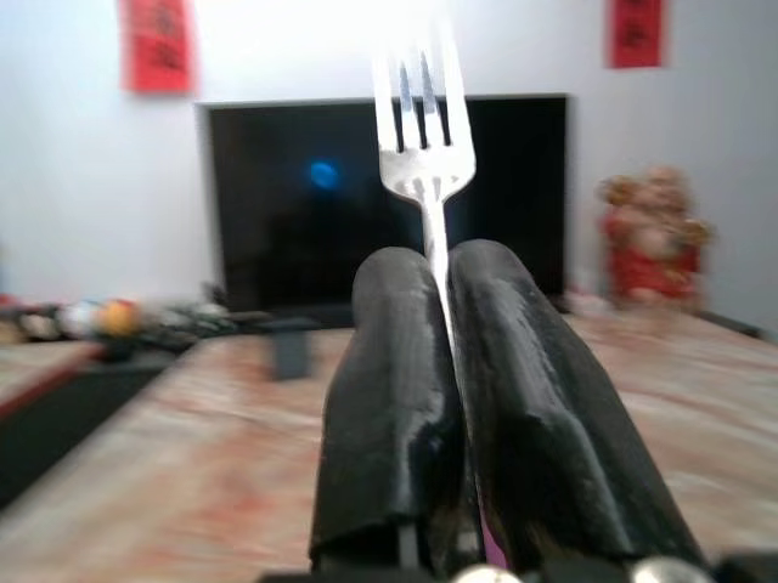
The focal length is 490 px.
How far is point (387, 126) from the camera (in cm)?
12.3
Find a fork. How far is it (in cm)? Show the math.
Pixel: (419, 175)
Endpoints: (389, 190), (469, 180)
Size in pixels = √((469 - 389)² + (190 - 180)²) = 81 px
Physical size ≈ 1.9 cm
Distance = focal length × physical size / size in pixels = 490 × 1.9 / 81 = 11.5 cm
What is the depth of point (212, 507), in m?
0.38
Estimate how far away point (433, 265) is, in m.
0.10
